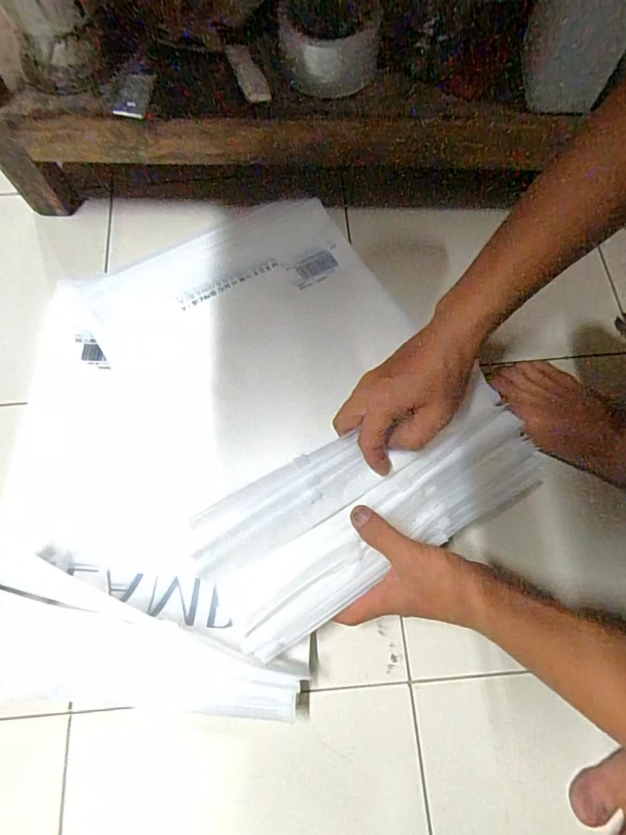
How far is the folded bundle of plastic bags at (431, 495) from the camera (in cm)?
39.2
